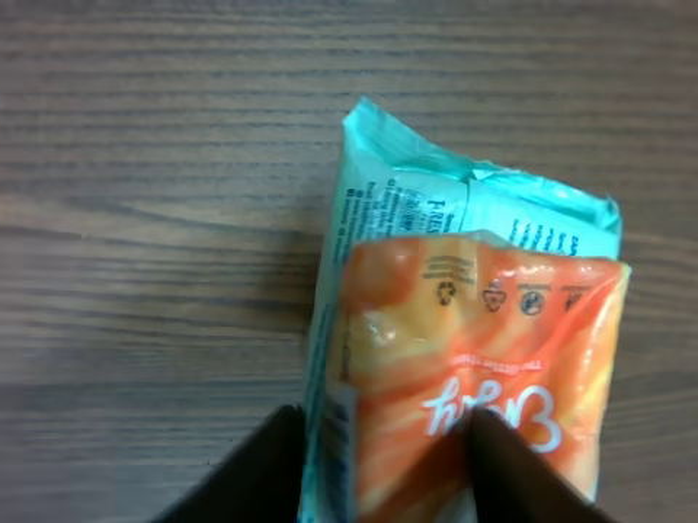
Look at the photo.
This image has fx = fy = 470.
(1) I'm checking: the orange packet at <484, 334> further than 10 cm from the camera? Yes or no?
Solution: no
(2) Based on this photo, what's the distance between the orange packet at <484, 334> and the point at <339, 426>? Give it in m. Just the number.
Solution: 0.031
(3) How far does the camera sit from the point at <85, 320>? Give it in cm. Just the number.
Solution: 19.6
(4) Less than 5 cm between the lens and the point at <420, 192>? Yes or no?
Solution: no
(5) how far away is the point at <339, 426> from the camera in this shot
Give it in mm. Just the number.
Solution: 85
